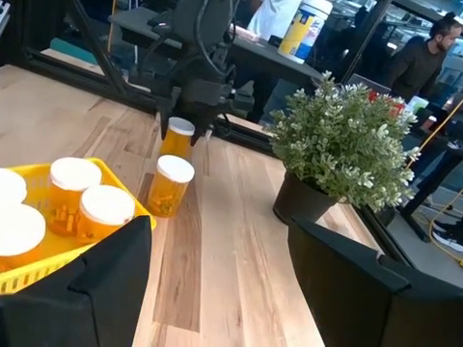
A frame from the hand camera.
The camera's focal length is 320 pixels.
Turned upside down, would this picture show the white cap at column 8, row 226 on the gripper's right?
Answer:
Yes.
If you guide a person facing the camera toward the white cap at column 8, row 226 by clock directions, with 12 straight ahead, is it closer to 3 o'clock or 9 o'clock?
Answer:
3 o'clock.
